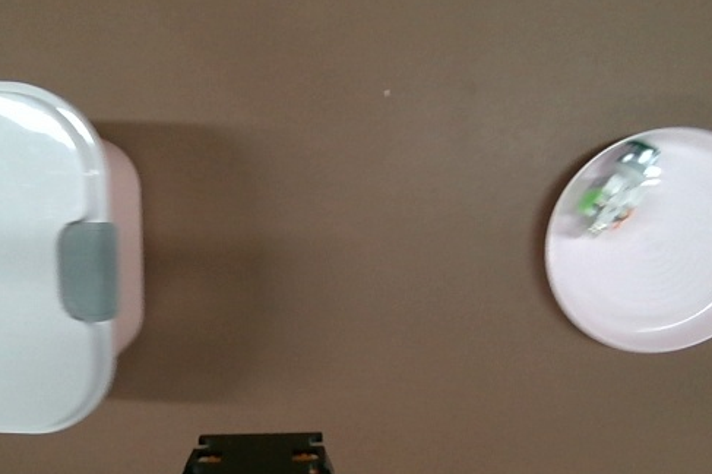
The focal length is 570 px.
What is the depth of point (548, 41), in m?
0.459
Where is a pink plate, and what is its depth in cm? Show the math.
Pixel: (693, 277)
Endpoints: (654, 129), (654, 353)
Span in pixels = 353 - 129 = 224 px
Real span ≈ 18.7 cm
Depth = focal length × real span / span in pixels = 570 × 18.7 / 224 = 47.6 cm
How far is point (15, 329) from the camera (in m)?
0.382
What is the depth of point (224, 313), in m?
0.524
